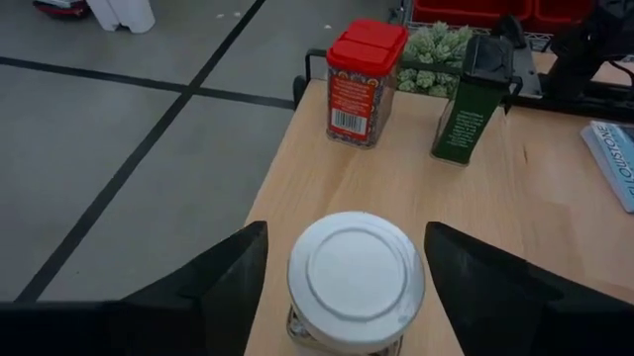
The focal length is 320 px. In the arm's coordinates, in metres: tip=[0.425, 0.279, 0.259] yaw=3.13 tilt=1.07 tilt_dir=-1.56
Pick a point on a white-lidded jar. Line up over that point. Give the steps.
White-lidded jar: pixel (356, 275)
Spot straight below the gripper: (349, 237)
Error right in the image: about 0.001 m
Error up in the image: about -0.014 m
Image right, in the arm's axes = (cos(yaw), sin(yaw)) = (cos(3.13), sin(3.13)) = (-1.000, 0.012)
Image up, in the arm's axes = (-sin(yaw), cos(yaw)) = (-0.012, -1.000)
Move = error right * image right + error up * image up = 0.001 * (-1.000, 0.012) + (-0.014) * (-0.012, -1.000) = (-0.001, 0.014) m
New position = tip + move = (0.425, 0.279) + (-0.001, 0.014) = (0.424, 0.293) m
Length of the move = sqrt((-0.001)^2 + 0.014^2) = 0.014 m
Lined up before the move (within 0.02 m)? 0.014 < 0.02, so yes
